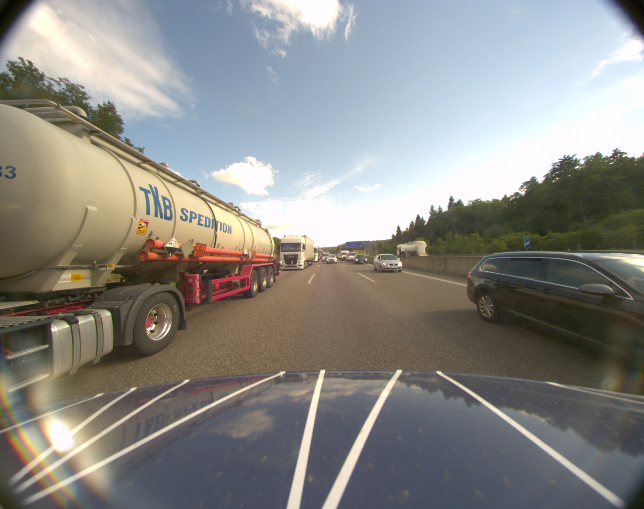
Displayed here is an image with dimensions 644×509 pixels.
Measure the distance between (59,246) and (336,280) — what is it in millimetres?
12254

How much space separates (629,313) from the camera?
98.7 inches

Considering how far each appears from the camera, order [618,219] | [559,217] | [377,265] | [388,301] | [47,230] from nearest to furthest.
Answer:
1. [47,230]
2. [388,301]
3. [377,265]
4. [618,219]
5. [559,217]

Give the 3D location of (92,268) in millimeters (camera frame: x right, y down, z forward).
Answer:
(-3301, 159, 3232)

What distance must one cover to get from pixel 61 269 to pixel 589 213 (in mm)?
98023

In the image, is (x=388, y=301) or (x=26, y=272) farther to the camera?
(x=388, y=301)

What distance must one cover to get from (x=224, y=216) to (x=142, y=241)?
12.6 feet

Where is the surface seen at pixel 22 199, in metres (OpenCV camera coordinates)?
(-3.19, -0.61, 2.40)

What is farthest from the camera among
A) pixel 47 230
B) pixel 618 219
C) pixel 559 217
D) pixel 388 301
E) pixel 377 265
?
pixel 559 217

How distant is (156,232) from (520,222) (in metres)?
101

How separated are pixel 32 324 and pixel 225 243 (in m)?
4.21

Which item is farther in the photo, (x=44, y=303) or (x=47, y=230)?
(x=44, y=303)

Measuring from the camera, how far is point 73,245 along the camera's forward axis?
2.78m

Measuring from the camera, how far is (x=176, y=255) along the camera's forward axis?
14.0 ft

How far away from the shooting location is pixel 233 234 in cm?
723

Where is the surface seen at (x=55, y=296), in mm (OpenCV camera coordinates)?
(-3596, 535, 3032)

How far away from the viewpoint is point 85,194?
9.39ft

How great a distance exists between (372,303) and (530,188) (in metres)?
101

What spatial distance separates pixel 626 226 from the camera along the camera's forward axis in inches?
1152

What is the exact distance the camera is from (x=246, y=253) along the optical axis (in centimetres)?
855

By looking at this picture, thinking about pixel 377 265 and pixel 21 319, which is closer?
pixel 21 319

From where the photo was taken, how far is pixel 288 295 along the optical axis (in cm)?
950

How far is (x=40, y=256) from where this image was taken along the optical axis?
256 centimetres
